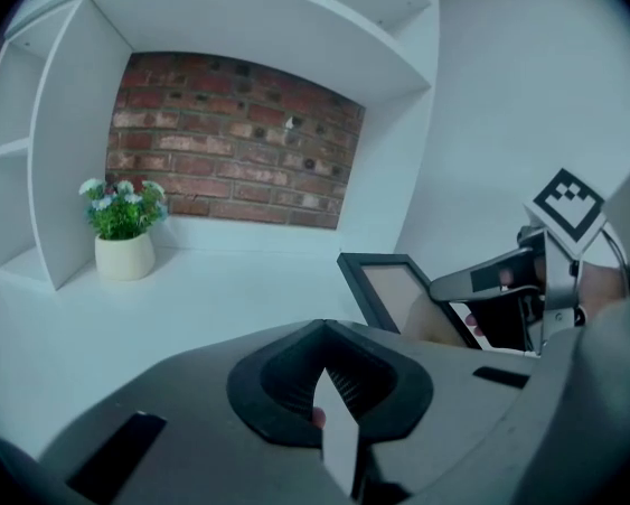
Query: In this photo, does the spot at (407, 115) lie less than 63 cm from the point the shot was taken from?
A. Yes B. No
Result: A. Yes
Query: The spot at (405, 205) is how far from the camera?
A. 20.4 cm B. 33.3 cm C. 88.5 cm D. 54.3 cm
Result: B. 33.3 cm
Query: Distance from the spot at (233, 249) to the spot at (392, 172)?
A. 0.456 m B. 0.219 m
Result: A. 0.456 m
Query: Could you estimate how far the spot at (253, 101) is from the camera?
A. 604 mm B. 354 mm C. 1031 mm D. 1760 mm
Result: B. 354 mm
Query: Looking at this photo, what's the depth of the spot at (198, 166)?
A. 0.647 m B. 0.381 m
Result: B. 0.381 m
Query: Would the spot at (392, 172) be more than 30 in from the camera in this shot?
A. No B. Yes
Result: A. No
